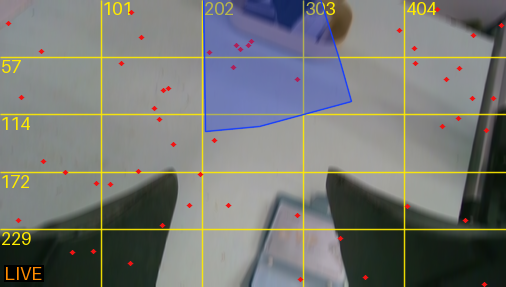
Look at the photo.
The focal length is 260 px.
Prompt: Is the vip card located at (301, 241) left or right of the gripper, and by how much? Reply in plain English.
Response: The left/right displacement of the vip card located at (301, 241) relative to the tool tip is 2.2 inches right.

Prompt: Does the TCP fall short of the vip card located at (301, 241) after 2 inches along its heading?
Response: no

